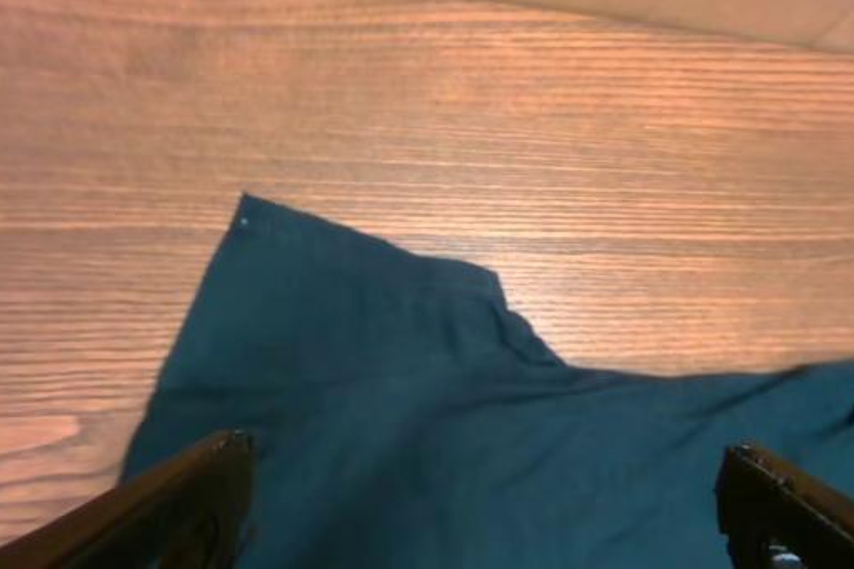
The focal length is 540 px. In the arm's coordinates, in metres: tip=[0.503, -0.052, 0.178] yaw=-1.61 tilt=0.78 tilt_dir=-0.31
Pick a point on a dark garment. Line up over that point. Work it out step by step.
Dark garment: at (461, 453)
Spot straight below the gripper: (391, 441)
Offset right in the picture ≈ 0.035 m
Offset up in the picture ≈ -0.006 m
Picture right, in the arm's axes = (cos(yaw), sin(yaw)) = (cos(-1.61), sin(-1.61)) = (-0.039, -0.999)
Picture up, in the arm's axes = (-sin(yaw), cos(yaw)) = (0.999, -0.039)
Move = offset right * picture right + offset up * picture up = 0.035 * (-0.039, -0.999) + (-0.006) * (0.999, -0.039) = (-0.007, -0.035) m
Goal = tip + move = (0.503, -0.052) + (-0.007, -0.035) = (0.496, -0.087) m
Distance to move = sqrt((-0.007)^2 + (-0.035)^2) = 0.036 m
Lined up before the move (within 0.02 m)? 0.036 >= 0.02, so no
